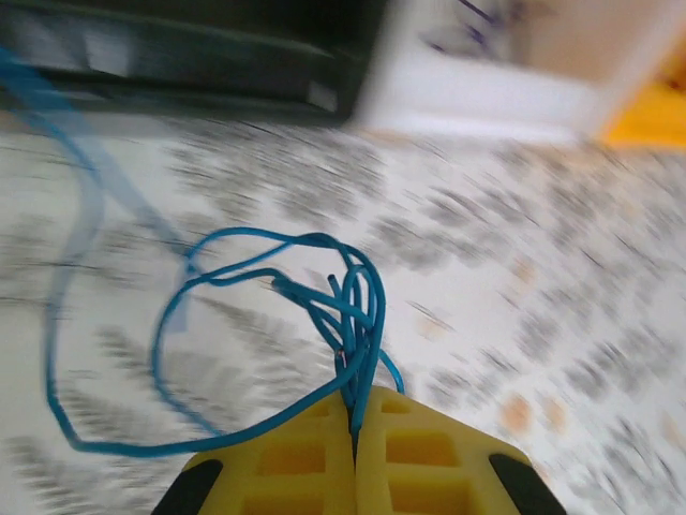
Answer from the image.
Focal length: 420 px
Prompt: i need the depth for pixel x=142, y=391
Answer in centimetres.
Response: 13.4 cm.

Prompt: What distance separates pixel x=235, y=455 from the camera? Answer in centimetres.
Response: 6.6 cm.

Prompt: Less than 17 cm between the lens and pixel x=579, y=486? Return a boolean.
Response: False

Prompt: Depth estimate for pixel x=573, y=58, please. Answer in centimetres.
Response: 19.1 cm.

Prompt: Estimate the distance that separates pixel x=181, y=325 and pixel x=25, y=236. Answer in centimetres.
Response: 5.3 cm.

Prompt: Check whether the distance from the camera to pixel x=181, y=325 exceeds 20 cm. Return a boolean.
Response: False

